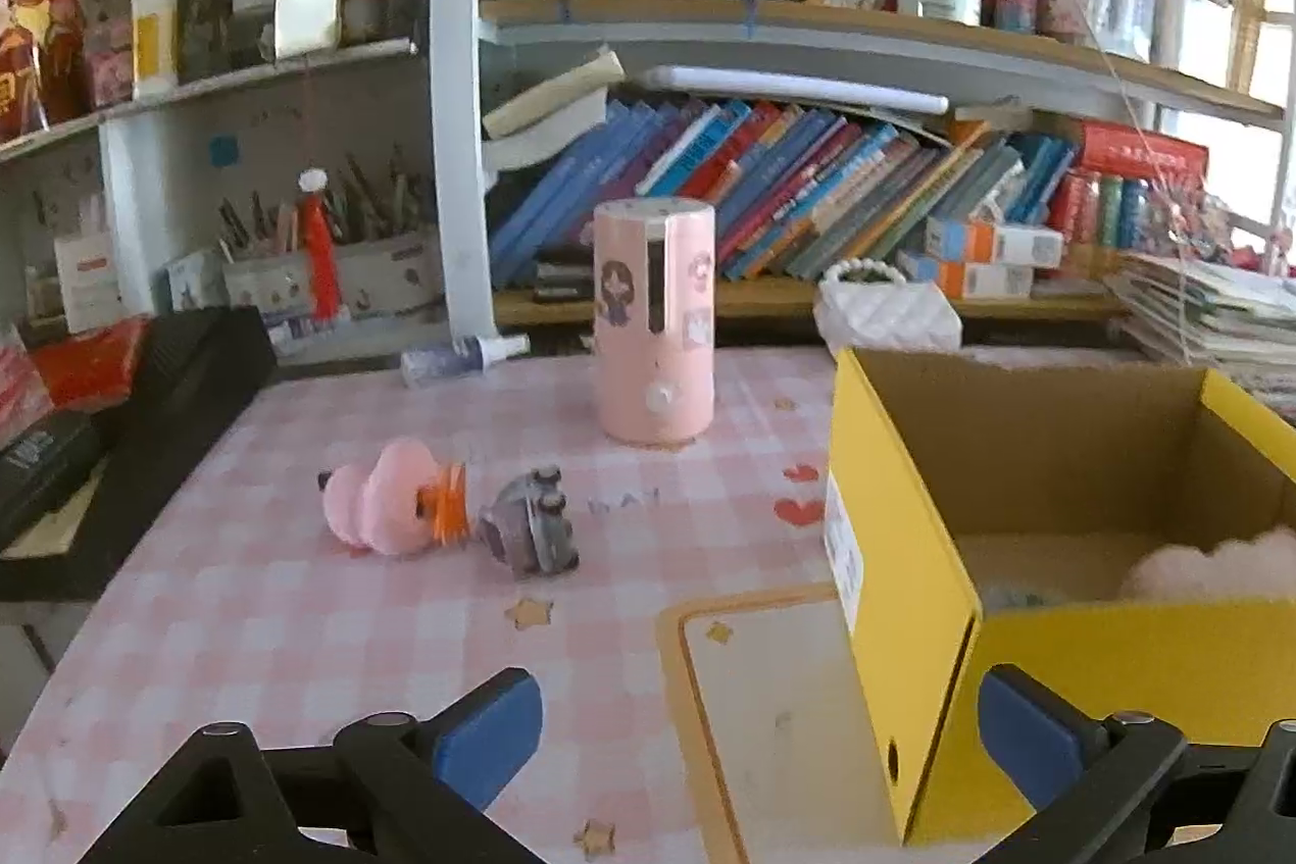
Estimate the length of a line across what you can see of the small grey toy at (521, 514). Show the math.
Physical size ≈ 5.7 cm
Edge pixels: (514, 478), (535, 576)
Size in the image = √((535 − 514)² + (576 − 478)²) = 100 px
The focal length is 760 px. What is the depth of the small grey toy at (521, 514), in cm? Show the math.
Depth = focal length × physical size ÷ size in the image = 760 × 5.7 ÷ 100 = 43.3 cm
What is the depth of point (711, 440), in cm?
56.4
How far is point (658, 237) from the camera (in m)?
0.47
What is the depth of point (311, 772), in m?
0.08
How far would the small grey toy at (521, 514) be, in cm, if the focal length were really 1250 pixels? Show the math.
Depth = focal length × physical size ÷ size in the image = 1250 × 5.7 ÷ 100 = 71.2 cm
